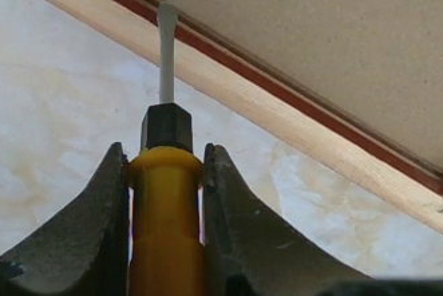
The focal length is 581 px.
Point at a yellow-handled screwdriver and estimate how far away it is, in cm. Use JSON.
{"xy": [167, 274], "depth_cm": 10.5}
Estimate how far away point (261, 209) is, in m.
0.10
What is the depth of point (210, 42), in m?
0.20
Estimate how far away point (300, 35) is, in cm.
18.4
